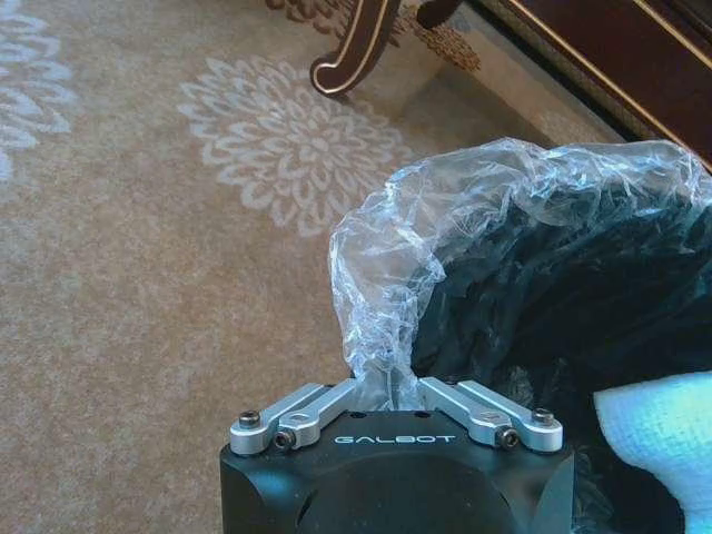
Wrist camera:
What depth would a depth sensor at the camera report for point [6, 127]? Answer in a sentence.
From the viewpoint of this photo, point [6, 127] is 19.6 in away.

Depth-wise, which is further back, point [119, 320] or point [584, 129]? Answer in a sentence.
Checking point [119, 320] against point [584, 129], the farther from the camera turns out to be point [584, 129].

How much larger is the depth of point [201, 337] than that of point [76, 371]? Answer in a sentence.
The camera's distance to point [201, 337] is greater than its distance to point [76, 371] by 3.0 in.

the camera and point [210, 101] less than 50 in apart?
yes

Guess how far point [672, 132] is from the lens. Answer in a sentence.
In camera coordinates, point [672, 132] has a depth of 26.5 in.

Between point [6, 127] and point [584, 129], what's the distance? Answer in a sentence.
A string stretched from point [6, 127] to point [584, 129] would measure 67.0 in.

